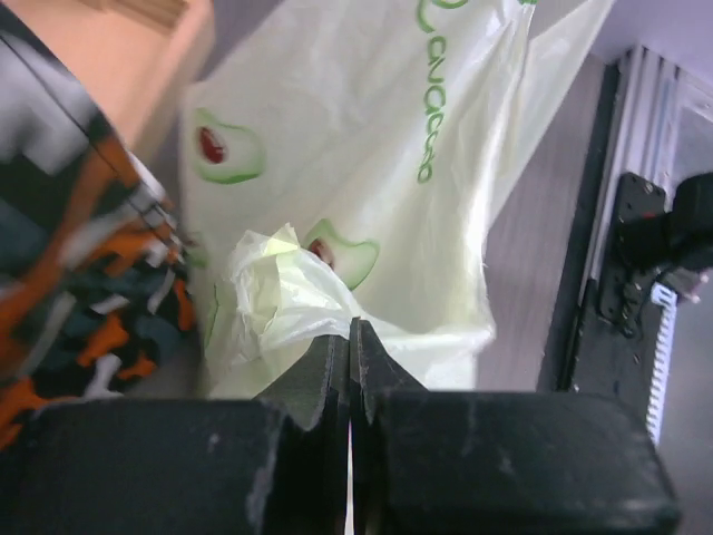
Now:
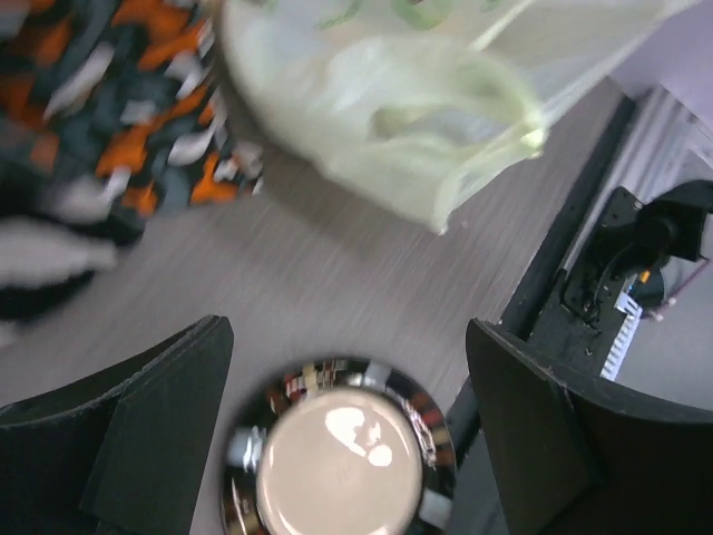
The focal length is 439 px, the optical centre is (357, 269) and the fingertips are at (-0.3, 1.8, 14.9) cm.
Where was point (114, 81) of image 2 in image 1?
[82, 301]
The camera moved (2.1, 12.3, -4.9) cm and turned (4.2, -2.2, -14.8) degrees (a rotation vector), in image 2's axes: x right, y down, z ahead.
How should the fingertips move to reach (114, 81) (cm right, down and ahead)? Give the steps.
Match in image 1: (82, 301)
Lens distortion: small
Corrected for the turn = (82, 301) rotated by (-4.2, 2.2, 14.8) degrees = (101, 264)
Shift in y = 264 - 81 = 183 px
Pixels from centre = 264 - 269 = -5 px
Depth = (focal length * move down - pixels from centre * move ahead) / shift = (439 * 12.3 - (-5) * (-4.9)) / 183 = (5399.7 - 24.5) / 183 = 5375.2 / 183 = 29.4 cm
Right of the camera ~ -16.5 cm
Down from the camera ~ -12.8 cm
Offset = (right, down, depth) - fingertips = (-16.5, -12.8, 29.4) - (-0.3, 1.8, 14.9) = (-16.2, -14.6, 14.5) cm
Between the fingers? no
